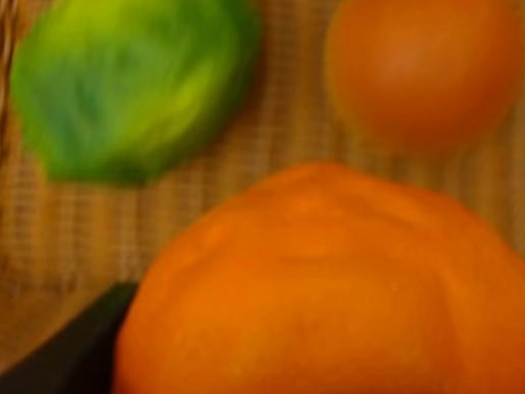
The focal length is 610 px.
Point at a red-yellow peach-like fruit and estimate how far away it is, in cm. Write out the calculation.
Position in the image: (424, 49)
Endpoints: (325, 53), (524, 53)
Span in pixels = 524 - 325 = 199 px
Actual span ≈ 6.3 cm
Depth = focal length · actual span / span in pixels = 610 · 6.3 / 199 = 19.3 cm
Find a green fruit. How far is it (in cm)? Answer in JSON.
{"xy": [130, 70], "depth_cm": 17.5}
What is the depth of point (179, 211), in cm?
23.8
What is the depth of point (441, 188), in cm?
23.5
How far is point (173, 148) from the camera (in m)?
0.19
